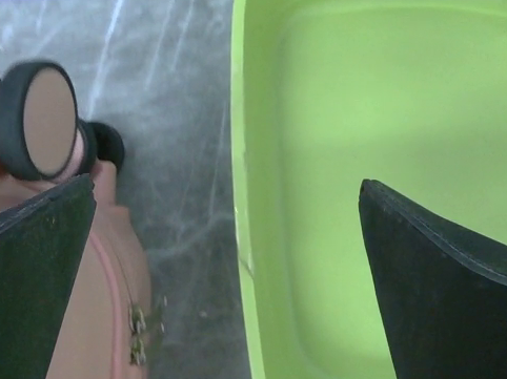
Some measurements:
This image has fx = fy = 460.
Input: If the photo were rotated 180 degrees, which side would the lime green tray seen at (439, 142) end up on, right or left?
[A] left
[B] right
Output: [A] left
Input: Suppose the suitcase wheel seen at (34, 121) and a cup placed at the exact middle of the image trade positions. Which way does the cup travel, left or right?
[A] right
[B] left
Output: [B] left
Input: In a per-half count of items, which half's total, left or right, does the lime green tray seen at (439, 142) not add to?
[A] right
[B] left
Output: [B] left
